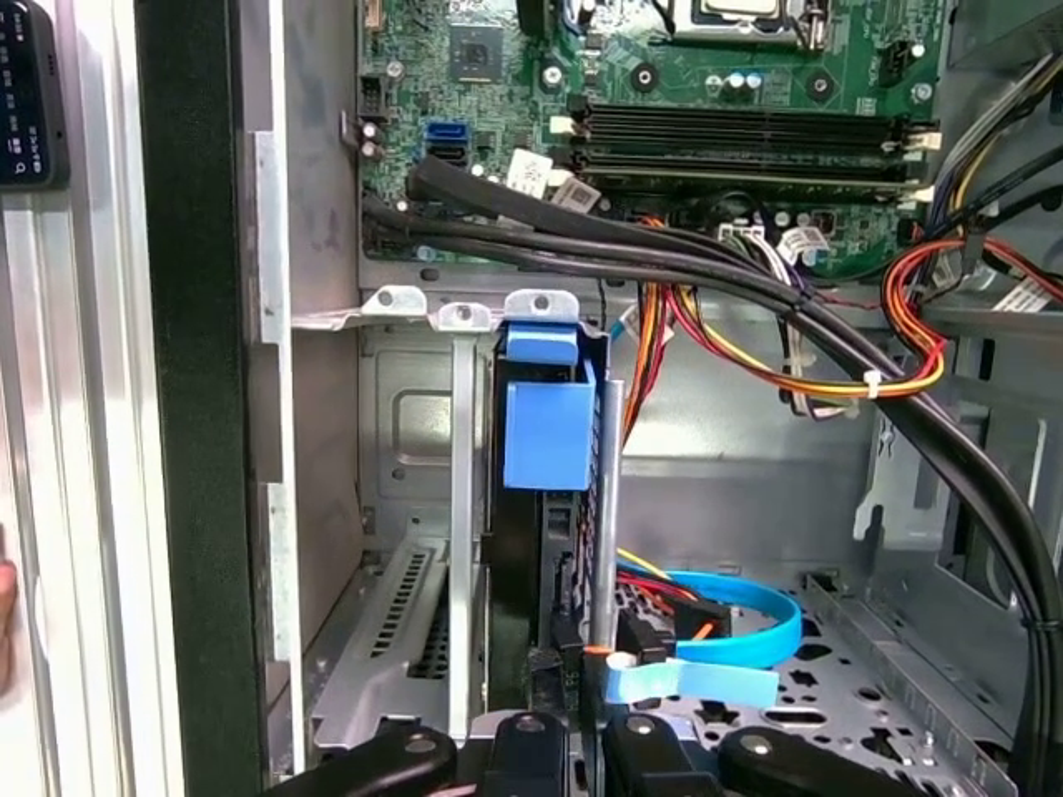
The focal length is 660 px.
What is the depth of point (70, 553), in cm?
32.9
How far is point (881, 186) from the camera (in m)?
0.253
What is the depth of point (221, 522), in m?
0.144
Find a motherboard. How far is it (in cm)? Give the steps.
Pixel: (781, 115)
Opposite edges: (362, 140), (939, 140)
Apparent size = 939 - 362 = 577 px
True size ≈ 23.5 cm
Depth = focal length · true size / apparent size = 660 · 23.5 / 577 = 26.9 cm
